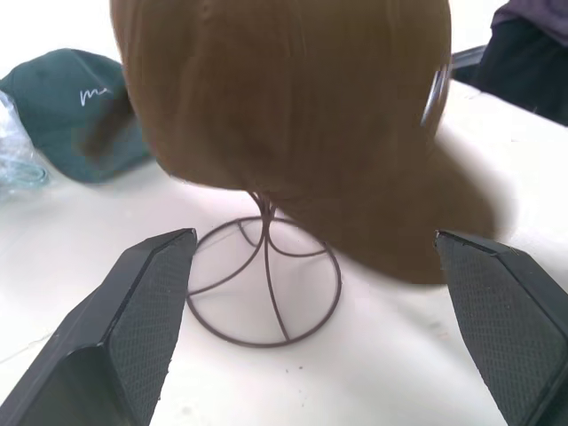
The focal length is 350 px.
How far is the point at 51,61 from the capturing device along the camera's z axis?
1.386 ft

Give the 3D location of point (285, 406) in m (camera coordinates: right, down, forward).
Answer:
(0.001, 0.142, 0.259)

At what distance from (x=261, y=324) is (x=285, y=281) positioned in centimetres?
5.0

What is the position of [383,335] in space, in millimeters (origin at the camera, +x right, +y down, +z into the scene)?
(87, 105, 307)

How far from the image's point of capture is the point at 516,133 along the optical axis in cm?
59.2

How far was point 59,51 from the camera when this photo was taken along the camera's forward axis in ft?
1.424

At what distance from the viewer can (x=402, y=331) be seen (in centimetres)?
31.1

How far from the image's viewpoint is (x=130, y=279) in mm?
68

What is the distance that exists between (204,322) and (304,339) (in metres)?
0.087

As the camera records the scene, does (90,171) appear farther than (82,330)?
Yes

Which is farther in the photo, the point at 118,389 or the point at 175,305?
the point at 175,305

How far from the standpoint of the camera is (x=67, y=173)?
41.8cm

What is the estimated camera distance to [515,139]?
1.876ft

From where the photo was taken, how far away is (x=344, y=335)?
304mm

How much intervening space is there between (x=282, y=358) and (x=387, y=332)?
0.097 metres

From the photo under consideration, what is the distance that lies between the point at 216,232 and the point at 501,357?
12.66 inches

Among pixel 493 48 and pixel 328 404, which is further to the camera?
pixel 493 48

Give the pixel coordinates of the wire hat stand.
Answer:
(264, 285)
